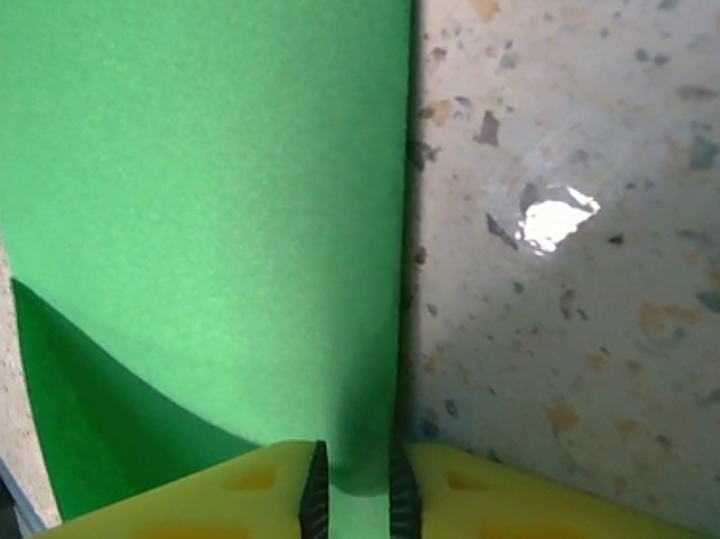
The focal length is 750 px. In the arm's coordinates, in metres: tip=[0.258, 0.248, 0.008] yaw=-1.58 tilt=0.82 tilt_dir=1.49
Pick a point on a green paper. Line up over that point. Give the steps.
Green paper: at (194, 75)
Going straight down, the gripper lands at: (371, 469)
Offset right in the picture ~ -0.024 m
Offset up in the picture ~ 0.047 m
Picture right, in the arm's axes = (cos(yaw), sin(yaw)) = (cos(-1.58), sin(-1.58)) = (-0.009, -1.000)
Picture up, in the arm's axes = (-sin(yaw), cos(yaw)) = (1.000, -0.009)
Move = offset right * picture right + offset up * picture up = -0.024 * (-0.009, -1.000) + 0.047 * (1.000, -0.009) = (0.047, 0.024) m
Target = tip + move = (0.258, 0.248) + (0.047, 0.024) = (0.305, 0.272) m
Distance to move = sqrt(0.047**2 + 0.024**2) = 0.053 m
Lined up already (within 0.02 m)? 0.053 >= 0.02, so no
